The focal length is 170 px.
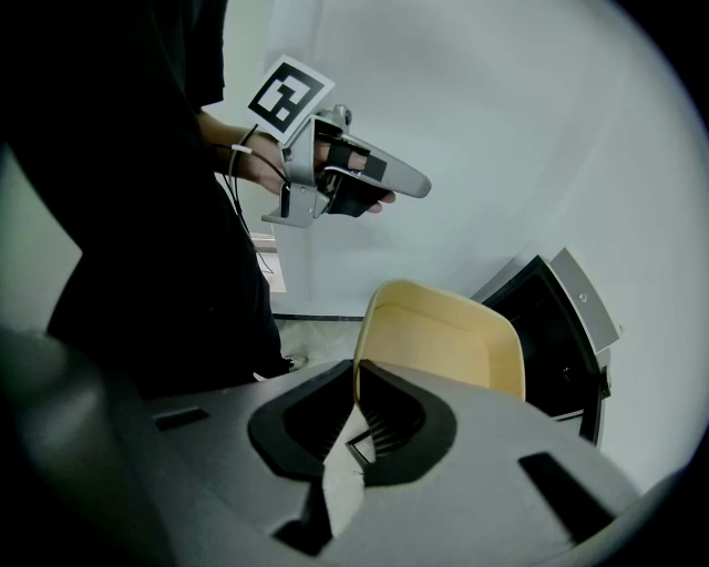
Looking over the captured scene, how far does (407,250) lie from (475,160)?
0.45 m

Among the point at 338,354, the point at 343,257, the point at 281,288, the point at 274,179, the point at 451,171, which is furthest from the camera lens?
the point at 338,354

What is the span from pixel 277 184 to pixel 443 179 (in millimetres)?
550

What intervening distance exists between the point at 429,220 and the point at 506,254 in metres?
0.43

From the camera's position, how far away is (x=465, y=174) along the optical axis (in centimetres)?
46.2

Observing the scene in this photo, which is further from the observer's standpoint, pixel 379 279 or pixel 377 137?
pixel 379 279

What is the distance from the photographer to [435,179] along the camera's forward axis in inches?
18.92

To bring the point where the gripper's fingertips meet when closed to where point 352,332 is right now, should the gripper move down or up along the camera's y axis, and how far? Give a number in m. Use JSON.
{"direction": "down", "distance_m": 0.335}

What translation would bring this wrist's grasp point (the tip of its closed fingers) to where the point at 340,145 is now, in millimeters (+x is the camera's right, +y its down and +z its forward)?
(-8, -186, 32)

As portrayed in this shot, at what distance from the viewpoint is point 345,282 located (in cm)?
87.3

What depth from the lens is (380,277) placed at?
2.839 ft

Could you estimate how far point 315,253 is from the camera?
69.0 centimetres

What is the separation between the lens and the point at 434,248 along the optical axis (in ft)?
2.39

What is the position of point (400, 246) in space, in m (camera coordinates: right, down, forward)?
(0.196, -0.147, 0.708)

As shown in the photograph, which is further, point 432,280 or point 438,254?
point 432,280

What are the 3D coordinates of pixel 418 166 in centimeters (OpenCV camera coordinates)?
(19.5, -35.4, 44.5)

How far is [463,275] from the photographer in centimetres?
91.2

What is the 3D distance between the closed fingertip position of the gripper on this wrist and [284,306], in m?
0.99

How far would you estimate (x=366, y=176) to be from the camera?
0.15 meters

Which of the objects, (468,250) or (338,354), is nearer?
(468,250)

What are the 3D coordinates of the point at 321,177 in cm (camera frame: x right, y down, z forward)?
(-3.7, -11.4, 16.7)

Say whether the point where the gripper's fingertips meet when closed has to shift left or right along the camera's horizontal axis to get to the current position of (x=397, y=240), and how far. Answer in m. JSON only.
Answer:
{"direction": "right", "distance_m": 0.182}

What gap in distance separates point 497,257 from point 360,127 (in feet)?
2.64

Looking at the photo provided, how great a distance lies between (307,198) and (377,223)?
1.588 ft

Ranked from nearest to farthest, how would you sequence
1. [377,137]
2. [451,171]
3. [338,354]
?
[377,137], [451,171], [338,354]

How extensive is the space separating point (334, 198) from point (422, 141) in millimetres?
416

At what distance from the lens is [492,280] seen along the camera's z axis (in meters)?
0.71
